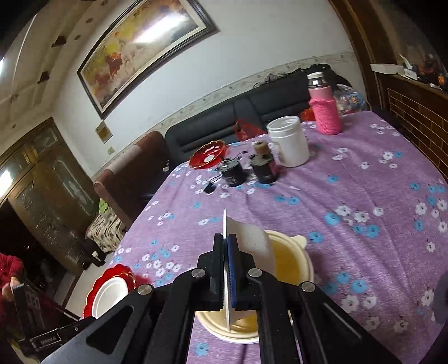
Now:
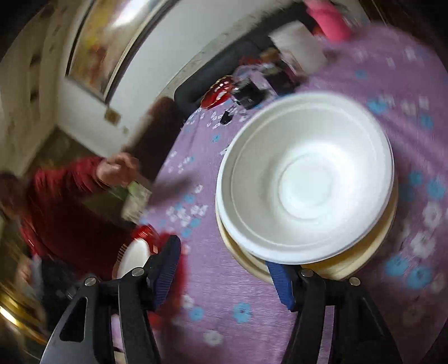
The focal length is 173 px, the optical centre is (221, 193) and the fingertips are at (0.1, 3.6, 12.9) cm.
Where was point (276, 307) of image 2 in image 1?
[226, 348]
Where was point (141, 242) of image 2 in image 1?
[119, 281]
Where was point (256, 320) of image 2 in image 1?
[211, 355]
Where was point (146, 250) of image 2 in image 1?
[124, 289]
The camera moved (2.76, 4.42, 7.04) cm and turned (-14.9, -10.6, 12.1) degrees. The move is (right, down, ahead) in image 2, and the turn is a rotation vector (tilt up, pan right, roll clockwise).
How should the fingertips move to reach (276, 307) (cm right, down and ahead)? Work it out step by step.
Same point in image 1: (226, 348)
Lens distortion: too large to triangulate
Depth ≈ 12.6 cm
Right of the camera ≈ 5.0 cm
Down from the camera ≈ 10.4 cm
From the fingertips = (right, down, depth) - fingertips = (5.0, 10.4, 12.6) - (0.1, 3.6, 12.9) = (4.9, 6.8, -0.3) cm
Between the fingers? no
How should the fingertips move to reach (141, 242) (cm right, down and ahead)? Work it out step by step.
Same point in image 1: (119, 281)
Lens distortion: too large to triangulate
Depth ≈ 28.4 cm
Right of the camera ≈ -14.7 cm
Down from the camera ≈ 9.1 cm
From the fingertips = (right, down, depth) - fingertips = (-14.7, 9.1, 28.4) - (0.1, 3.6, 12.9) = (-14.8, 5.5, 15.5) cm
Between the fingers? no
